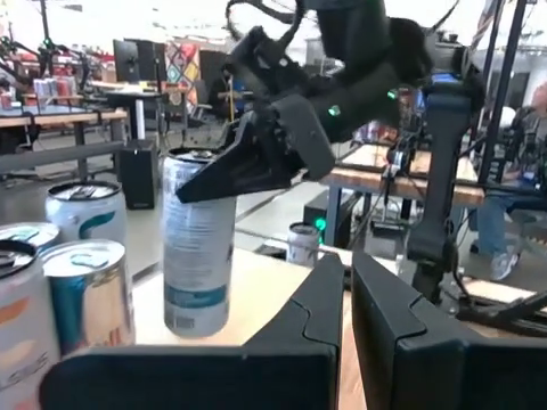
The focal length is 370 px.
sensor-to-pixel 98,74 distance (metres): 4.23
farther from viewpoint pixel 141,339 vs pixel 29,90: pixel 29,90
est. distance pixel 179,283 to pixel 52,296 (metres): 0.10
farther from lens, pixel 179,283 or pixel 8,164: pixel 8,164
